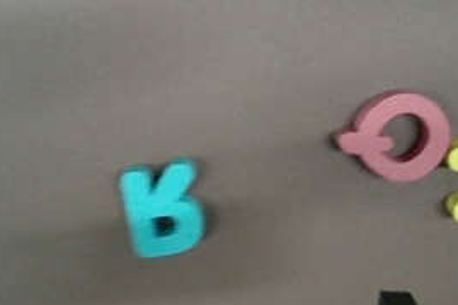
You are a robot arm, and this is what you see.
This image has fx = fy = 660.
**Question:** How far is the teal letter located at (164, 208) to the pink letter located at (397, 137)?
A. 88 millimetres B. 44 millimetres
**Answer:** A

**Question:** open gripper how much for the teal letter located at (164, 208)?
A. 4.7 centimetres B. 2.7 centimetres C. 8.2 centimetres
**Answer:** B

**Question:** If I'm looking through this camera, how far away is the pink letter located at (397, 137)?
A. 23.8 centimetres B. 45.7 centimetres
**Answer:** A

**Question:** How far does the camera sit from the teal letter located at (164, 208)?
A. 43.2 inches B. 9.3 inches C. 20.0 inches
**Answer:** B

